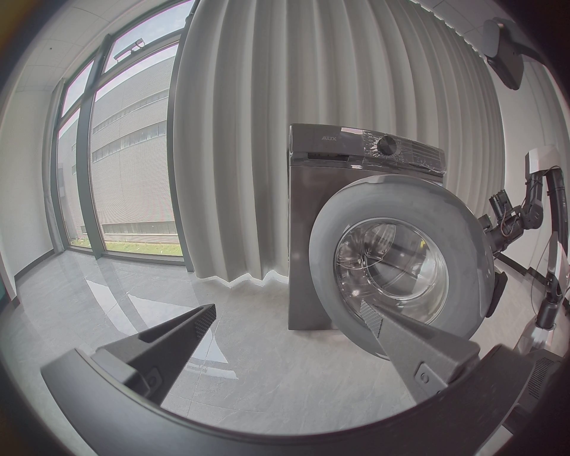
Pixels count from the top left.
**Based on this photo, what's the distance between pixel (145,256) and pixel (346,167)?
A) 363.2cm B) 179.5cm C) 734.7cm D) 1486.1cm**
B

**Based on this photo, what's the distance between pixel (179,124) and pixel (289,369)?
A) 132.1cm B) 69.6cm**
A

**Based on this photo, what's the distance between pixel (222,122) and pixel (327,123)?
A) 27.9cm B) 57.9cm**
B

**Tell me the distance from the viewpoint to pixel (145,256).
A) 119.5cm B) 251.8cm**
A

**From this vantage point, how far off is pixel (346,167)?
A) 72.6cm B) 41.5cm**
B

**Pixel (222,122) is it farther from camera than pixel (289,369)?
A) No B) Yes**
B

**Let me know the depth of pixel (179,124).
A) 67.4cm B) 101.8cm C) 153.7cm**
A

